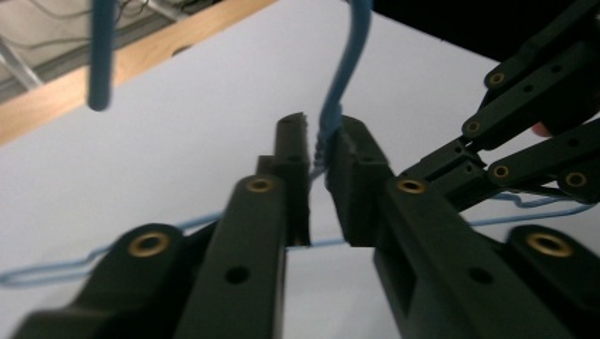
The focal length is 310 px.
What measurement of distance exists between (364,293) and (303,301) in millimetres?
47

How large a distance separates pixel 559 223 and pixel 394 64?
259 mm

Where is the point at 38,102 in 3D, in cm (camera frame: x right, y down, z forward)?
(-31.2, -8.1, 36.3)

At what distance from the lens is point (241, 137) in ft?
1.05

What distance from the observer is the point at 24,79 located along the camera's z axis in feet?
4.25

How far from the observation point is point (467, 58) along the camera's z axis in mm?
430

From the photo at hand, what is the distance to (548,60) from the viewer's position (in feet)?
0.41

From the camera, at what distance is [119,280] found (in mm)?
54

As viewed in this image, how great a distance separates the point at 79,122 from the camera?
32.7cm

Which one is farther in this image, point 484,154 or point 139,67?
point 139,67

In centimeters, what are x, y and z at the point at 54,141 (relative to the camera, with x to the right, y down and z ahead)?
(-25.0, -2.8, 31.0)

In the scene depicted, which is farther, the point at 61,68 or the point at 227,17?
the point at 61,68

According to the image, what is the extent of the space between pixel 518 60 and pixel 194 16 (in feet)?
1.64

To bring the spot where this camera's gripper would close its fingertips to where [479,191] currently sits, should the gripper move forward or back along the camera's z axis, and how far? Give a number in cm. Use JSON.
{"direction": "forward", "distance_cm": 2.8}

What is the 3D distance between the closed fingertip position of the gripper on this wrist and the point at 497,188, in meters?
0.09

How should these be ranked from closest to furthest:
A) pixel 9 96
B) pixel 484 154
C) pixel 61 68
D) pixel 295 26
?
pixel 484 154
pixel 295 26
pixel 9 96
pixel 61 68

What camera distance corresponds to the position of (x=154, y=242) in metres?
0.06

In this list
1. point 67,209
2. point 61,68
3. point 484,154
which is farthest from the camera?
point 61,68

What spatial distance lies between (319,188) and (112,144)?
0.21 metres

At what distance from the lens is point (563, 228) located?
0.899 feet

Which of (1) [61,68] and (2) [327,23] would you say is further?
(1) [61,68]

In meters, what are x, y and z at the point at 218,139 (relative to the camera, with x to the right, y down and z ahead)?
(-0.085, -0.032, 0.319)

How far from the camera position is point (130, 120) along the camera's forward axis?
1.085ft

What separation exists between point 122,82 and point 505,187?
0.43 meters

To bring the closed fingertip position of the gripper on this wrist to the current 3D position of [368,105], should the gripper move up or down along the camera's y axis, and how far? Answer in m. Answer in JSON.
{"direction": "up", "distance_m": 0.071}

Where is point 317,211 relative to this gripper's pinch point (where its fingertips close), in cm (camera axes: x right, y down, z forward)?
(1.1, 4.1, 16.5)

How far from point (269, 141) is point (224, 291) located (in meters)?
0.27
